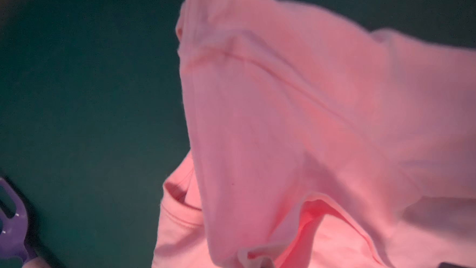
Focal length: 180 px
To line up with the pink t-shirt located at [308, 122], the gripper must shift right.
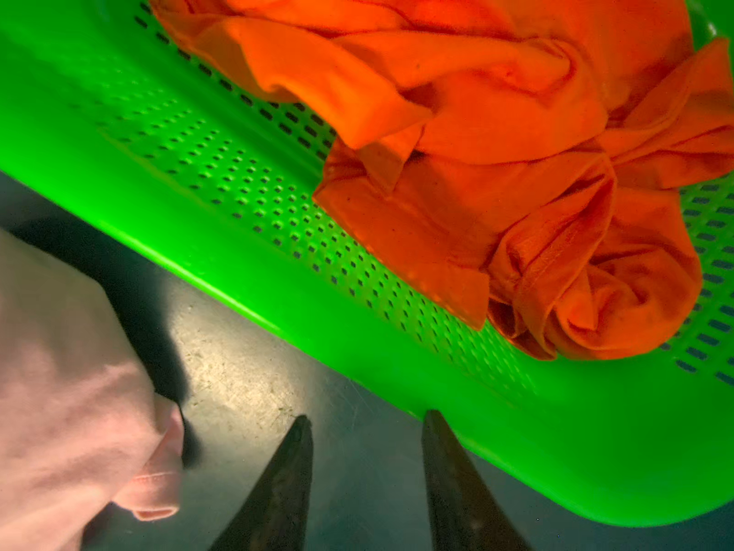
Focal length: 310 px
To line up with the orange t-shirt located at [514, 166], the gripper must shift right.
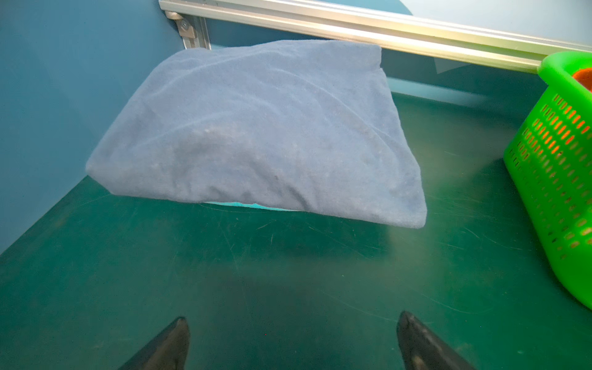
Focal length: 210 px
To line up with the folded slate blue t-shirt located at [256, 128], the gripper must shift left.
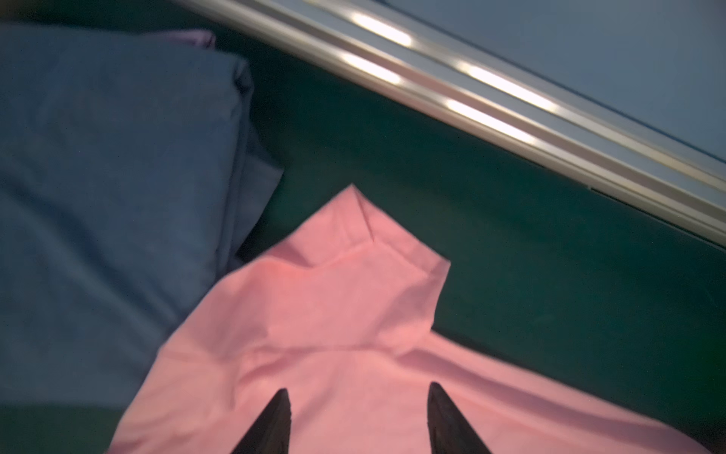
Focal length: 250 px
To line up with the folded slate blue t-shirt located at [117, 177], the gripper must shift left.
